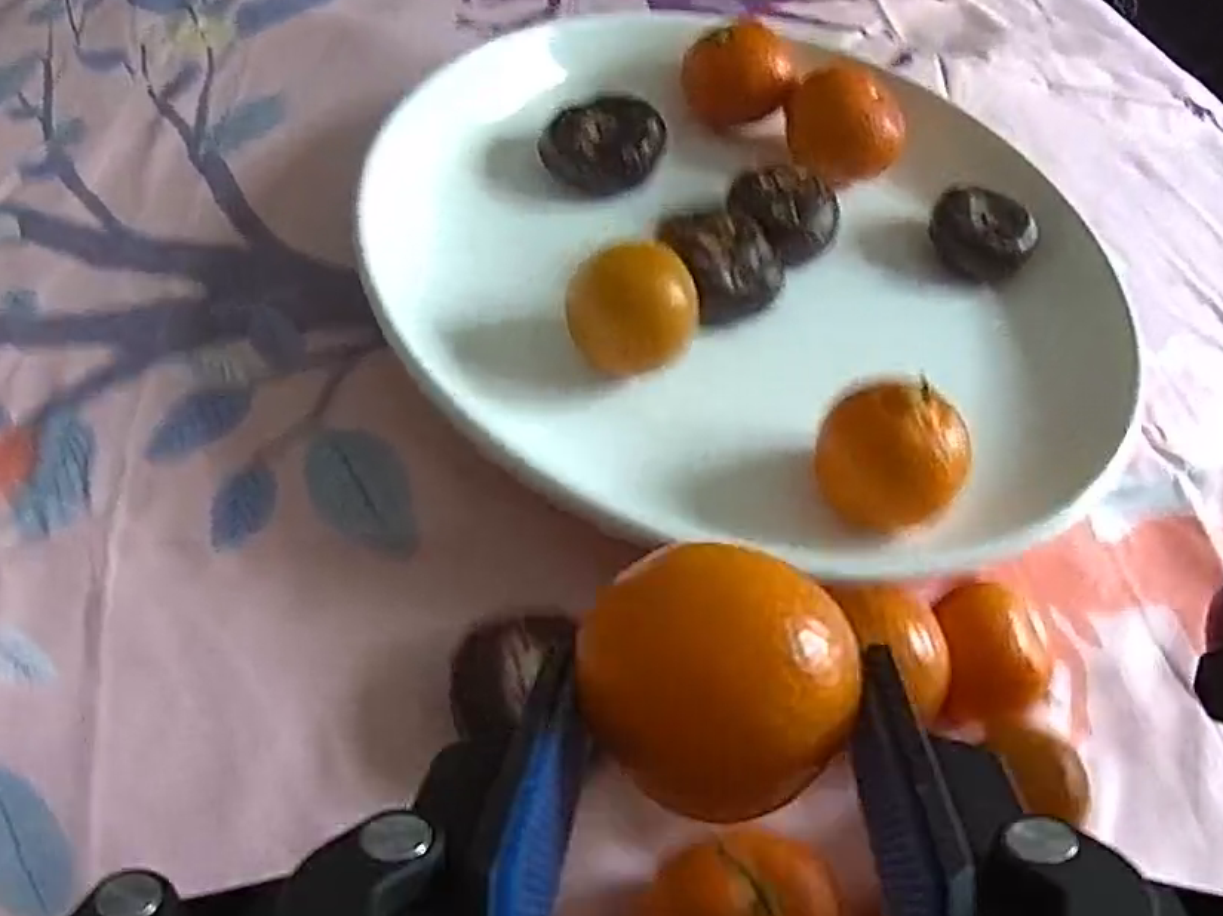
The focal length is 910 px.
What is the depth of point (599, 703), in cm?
10.7
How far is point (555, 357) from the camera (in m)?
0.26
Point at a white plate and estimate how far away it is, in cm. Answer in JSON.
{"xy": [472, 246], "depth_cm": 27.1}
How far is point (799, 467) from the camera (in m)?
0.25
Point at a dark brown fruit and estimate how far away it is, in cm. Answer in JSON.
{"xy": [604, 147], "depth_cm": 29.4}
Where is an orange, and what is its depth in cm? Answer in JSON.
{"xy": [718, 675], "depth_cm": 10.2}
